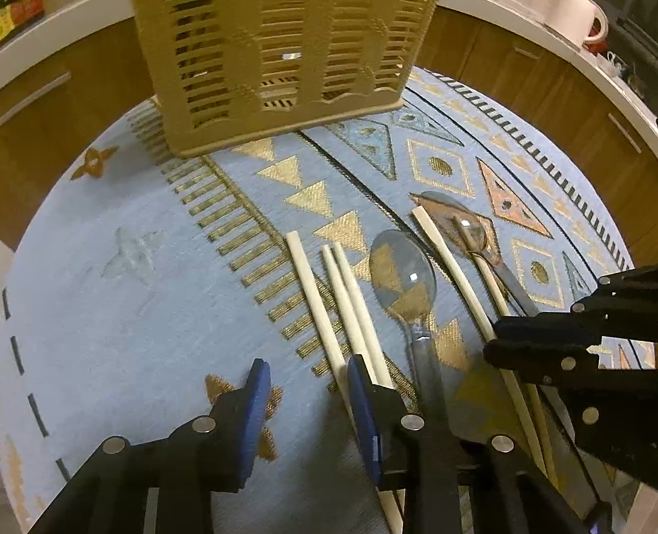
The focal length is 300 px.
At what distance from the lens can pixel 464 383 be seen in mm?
138

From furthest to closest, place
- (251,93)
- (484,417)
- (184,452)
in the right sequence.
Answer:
(251,93)
(484,417)
(184,452)

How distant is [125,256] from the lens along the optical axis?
5.61 inches

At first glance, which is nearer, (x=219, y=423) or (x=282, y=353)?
(x=219, y=423)

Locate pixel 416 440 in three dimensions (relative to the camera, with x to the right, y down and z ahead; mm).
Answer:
(23, 44, 67)

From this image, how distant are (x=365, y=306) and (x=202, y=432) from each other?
0.099 meters

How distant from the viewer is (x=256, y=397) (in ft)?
0.295

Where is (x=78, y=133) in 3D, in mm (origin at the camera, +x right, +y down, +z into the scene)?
(-357, -207, 297)

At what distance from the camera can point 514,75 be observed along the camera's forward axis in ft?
1.923

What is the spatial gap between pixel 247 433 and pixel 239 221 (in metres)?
0.117

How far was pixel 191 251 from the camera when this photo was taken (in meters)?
0.149

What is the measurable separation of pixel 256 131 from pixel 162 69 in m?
0.079

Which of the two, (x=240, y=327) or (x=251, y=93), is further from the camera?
(x=251, y=93)

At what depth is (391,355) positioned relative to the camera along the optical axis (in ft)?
0.458

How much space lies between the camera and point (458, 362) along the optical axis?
143 millimetres

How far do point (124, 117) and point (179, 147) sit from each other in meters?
0.096

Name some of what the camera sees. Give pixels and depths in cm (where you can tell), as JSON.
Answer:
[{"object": "tan slotted utensil basket", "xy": [280, 48], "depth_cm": 13.8}, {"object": "lone chopstick", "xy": [448, 260], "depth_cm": 16.5}, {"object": "blue patterned cloth", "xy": [122, 310], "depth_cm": 13.0}, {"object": "clear spoon", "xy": [401, 271]}, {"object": "white mug", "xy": [578, 15]}]

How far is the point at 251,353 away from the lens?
5.17 inches
